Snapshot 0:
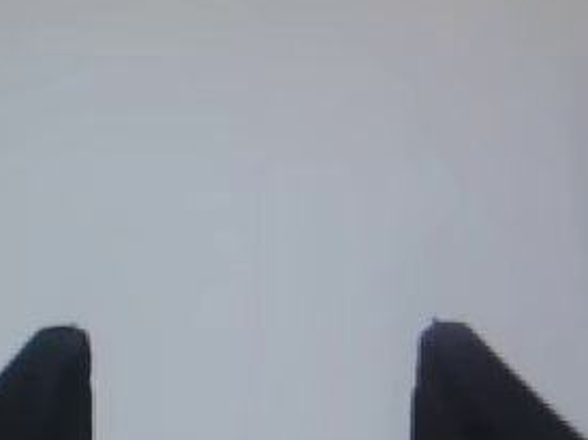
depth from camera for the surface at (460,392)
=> 10.2 cm
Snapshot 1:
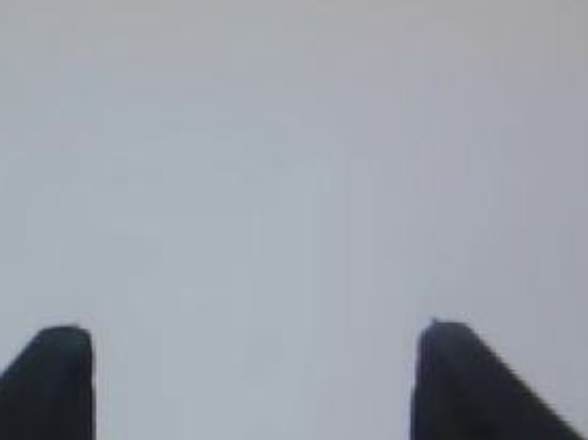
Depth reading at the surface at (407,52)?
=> 45.2 cm
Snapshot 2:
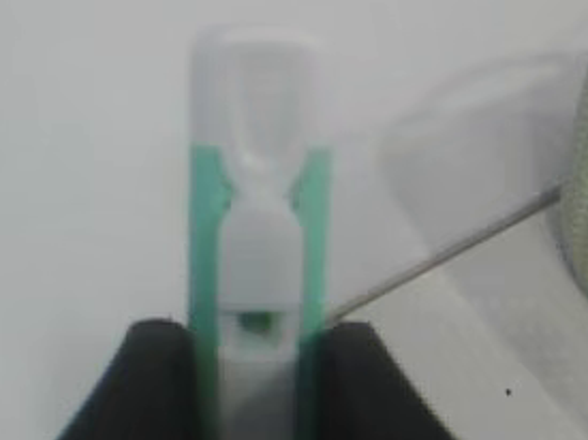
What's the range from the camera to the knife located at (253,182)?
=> 10.6 cm
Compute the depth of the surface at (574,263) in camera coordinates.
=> 38.4 cm
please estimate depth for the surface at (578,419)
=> 35.6 cm
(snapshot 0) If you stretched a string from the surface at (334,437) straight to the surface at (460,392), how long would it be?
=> 26.3 cm
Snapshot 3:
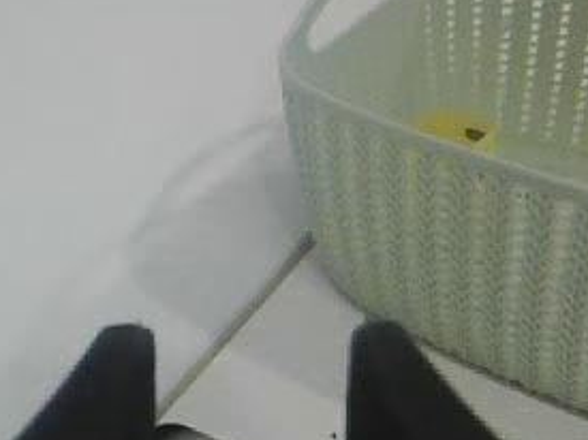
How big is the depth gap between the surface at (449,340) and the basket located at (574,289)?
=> 5.2 cm
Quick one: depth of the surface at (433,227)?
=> 31.7 cm
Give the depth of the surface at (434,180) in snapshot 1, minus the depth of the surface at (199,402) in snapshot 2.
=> 30.3 cm
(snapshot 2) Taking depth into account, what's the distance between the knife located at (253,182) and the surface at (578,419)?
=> 27.7 cm
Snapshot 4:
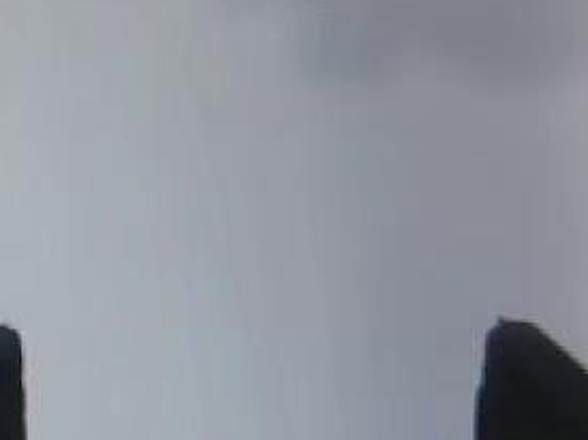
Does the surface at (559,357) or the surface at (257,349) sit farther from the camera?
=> The surface at (257,349)
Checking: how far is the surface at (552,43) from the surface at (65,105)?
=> 13.0 cm
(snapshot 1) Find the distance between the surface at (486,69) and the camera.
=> 44.4 cm
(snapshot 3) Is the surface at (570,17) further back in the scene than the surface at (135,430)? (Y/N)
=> Y
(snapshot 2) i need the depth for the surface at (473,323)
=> 37.6 cm
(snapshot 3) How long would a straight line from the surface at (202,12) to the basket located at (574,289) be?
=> 33.2 cm
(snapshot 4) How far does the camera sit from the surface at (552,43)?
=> 28.2 cm
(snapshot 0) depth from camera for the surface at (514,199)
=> 40.9 cm
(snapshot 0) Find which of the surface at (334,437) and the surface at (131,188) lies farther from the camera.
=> The surface at (131,188)
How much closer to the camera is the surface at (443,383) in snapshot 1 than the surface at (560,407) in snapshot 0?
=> 25.8 cm
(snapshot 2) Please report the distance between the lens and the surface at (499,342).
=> 37.2 cm
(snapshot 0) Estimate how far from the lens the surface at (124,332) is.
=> 38.3 cm
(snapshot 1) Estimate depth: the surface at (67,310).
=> 39.0 cm
